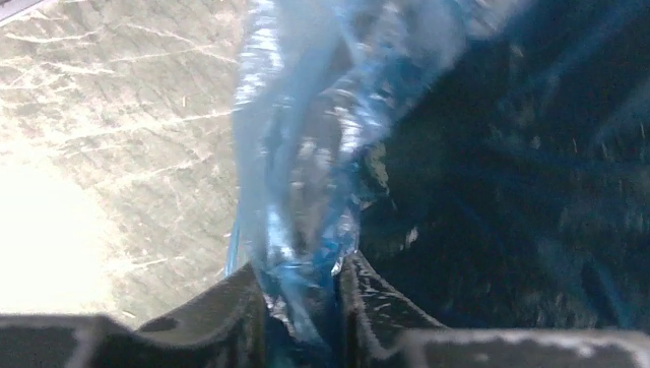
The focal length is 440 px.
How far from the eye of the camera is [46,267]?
0.325 m

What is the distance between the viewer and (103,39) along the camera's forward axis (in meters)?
0.328

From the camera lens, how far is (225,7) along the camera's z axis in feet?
1.165

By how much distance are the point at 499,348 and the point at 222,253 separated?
353mm

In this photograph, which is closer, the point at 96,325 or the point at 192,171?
the point at 96,325

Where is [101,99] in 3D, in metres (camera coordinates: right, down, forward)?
(-0.168, -0.063, 0.330)

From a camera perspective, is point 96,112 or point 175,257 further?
point 175,257

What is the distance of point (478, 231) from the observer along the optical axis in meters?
0.283

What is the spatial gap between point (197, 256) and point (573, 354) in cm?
35.4

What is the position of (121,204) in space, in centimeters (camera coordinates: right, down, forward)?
(-15.7, 1.6, 34.0)

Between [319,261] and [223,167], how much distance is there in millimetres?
270

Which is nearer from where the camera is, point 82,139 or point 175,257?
point 82,139

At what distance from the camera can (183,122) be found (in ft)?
1.150

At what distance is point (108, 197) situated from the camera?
33.6 centimetres

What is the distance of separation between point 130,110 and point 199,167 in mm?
67

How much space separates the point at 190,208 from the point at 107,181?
0.213 ft

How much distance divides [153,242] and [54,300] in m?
0.082

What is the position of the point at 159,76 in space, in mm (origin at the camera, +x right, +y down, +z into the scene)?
(-128, -83, 343)

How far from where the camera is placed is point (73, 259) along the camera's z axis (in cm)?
33.1

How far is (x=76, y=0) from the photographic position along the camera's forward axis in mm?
320

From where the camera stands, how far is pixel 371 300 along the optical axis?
0.295 ft
